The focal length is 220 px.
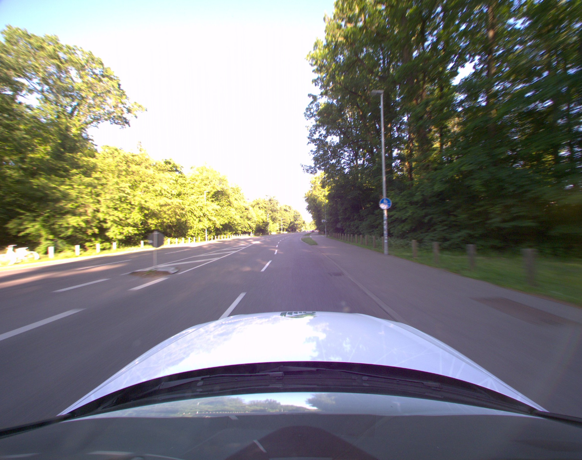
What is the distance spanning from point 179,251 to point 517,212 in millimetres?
19567

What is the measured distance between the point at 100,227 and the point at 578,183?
3089 centimetres

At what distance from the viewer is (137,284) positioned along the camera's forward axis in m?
6.37

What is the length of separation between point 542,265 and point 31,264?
21.7 metres

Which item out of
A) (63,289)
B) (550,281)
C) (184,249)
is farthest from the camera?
(184,249)

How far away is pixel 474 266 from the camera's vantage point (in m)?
6.91

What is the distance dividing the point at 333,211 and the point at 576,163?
28.6m

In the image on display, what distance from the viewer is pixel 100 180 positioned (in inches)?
788

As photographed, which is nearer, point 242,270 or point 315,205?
point 242,270

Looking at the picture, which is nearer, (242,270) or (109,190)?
(242,270)

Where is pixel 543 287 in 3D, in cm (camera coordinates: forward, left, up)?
(463, -528, -123)

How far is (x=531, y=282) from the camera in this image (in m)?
4.86

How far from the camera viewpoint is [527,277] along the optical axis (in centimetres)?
491

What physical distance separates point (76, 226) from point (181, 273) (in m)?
15.8

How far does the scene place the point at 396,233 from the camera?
1639 cm

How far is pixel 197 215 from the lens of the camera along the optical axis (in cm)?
3448

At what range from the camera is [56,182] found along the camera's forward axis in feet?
56.2

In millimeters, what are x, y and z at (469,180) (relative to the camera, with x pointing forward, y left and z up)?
(10530, -8443, 2312)

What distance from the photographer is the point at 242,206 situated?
197 ft

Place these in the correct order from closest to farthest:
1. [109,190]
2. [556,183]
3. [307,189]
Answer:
[556,183] < [109,190] < [307,189]

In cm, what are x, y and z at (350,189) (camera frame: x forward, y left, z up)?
(2780, -708, 498)

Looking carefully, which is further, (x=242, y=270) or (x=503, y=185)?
(x=503, y=185)

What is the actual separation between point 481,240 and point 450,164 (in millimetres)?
3793
